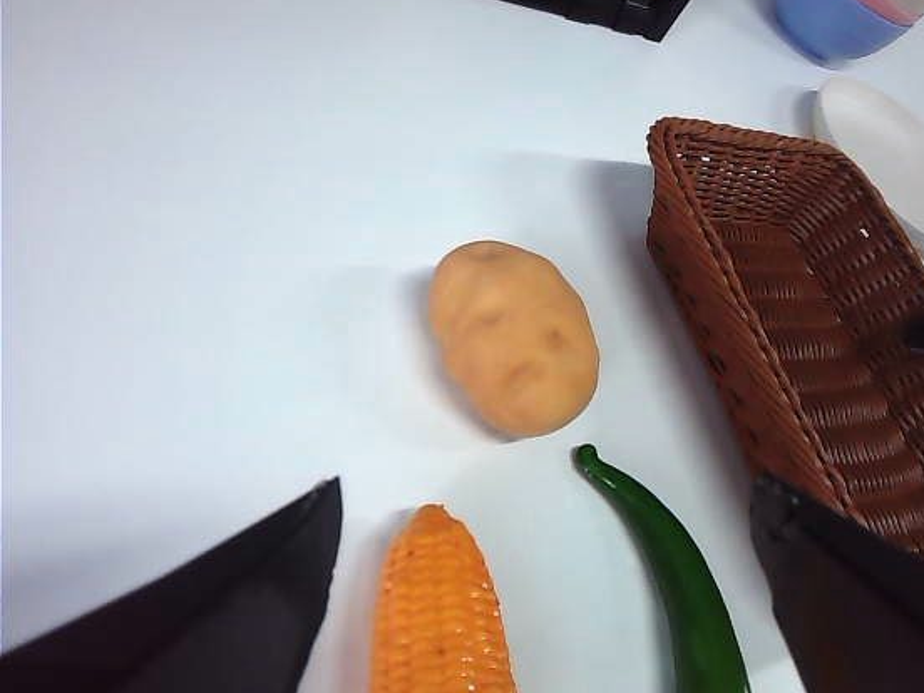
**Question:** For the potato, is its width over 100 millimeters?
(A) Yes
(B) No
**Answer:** B

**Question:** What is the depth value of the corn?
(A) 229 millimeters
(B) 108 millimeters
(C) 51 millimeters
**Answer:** A

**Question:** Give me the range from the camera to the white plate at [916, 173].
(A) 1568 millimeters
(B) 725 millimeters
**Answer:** B

